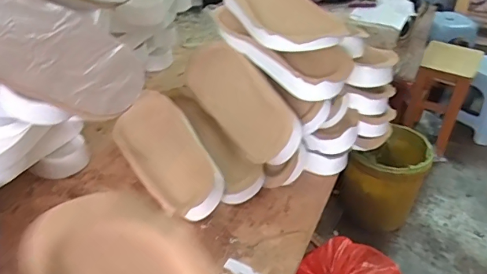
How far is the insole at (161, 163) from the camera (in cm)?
59.1
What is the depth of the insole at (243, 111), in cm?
60.5
